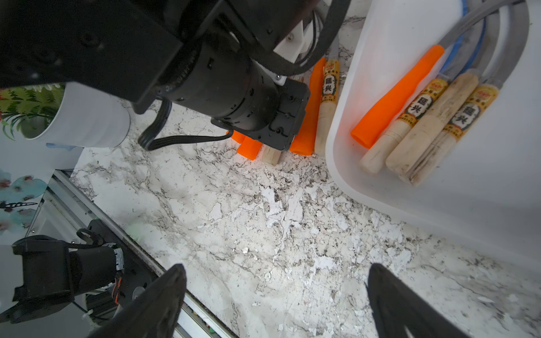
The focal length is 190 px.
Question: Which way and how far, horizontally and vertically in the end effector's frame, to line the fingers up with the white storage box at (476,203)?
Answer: 22.3 cm right, 3.8 cm down

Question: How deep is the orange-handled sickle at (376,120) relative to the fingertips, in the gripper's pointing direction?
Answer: 18.4 cm

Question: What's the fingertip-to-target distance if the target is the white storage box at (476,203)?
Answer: 25.1 cm

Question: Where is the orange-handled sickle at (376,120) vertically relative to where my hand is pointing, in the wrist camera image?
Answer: 2.9 cm up

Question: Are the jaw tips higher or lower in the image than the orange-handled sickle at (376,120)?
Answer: lower

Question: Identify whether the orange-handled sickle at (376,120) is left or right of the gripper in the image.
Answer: right

